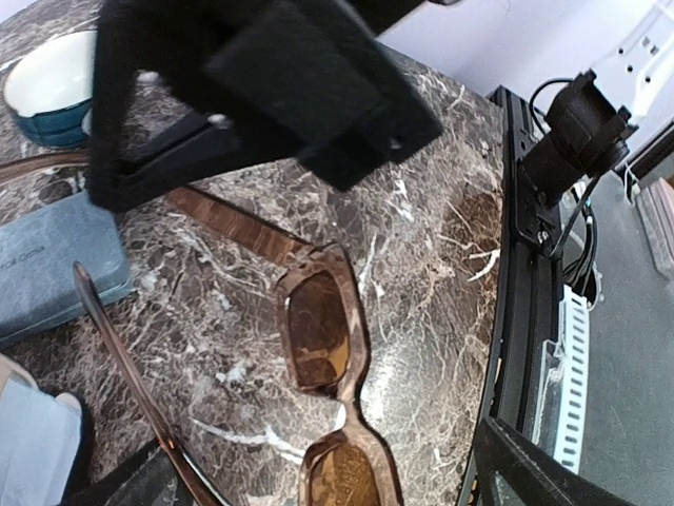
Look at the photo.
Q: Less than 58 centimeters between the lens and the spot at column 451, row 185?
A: Yes
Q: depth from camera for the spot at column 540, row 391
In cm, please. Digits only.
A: 24.8
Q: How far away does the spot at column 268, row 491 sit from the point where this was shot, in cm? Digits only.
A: 17.4
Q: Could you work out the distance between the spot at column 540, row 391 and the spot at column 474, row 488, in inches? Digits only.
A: 3.9
